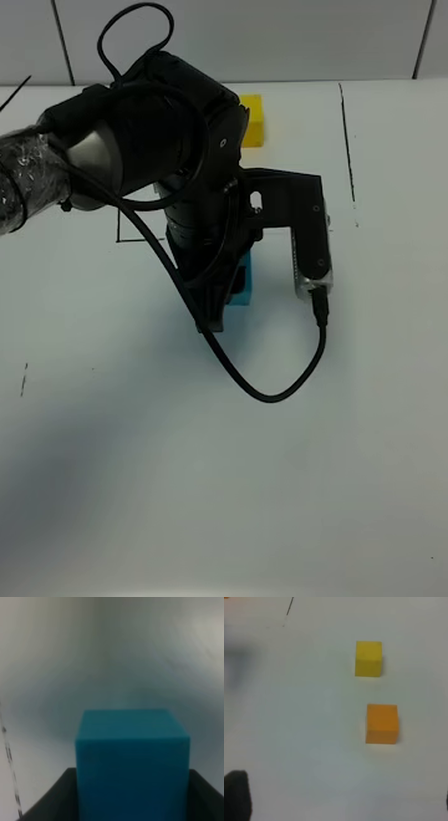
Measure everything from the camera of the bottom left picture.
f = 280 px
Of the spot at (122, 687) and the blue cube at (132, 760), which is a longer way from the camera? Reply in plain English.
Of the pair the spot at (122, 687) and the blue cube at (132, 760), the one farther out is the spot at (122, 687).

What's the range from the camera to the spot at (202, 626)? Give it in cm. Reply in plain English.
The depth of the spot at (202, 626) is 14.4 cm.

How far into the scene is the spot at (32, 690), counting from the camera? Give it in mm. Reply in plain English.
Relative to the camera, the spot at (32, 690) sits at a depth of 176 mm.

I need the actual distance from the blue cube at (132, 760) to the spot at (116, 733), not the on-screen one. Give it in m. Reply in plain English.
Going straight from the blue cube at (132, 760) to the spot at (116, 733) covers 0.012 m.

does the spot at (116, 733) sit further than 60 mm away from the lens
yep

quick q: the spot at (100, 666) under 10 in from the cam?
yep

